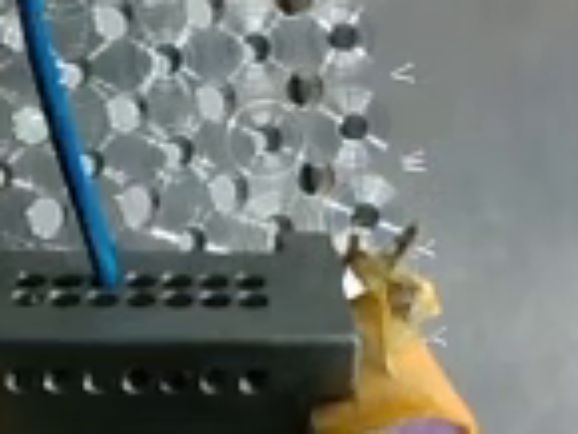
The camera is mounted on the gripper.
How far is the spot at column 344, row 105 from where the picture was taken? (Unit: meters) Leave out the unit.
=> 0.276
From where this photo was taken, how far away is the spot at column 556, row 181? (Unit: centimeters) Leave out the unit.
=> 29.1
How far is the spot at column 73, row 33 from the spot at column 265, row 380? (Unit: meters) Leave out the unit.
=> 0.156
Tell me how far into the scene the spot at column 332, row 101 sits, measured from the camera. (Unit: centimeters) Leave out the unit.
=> 27.5
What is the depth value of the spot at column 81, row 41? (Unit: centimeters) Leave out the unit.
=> 25.7
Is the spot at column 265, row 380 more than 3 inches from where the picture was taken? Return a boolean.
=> true
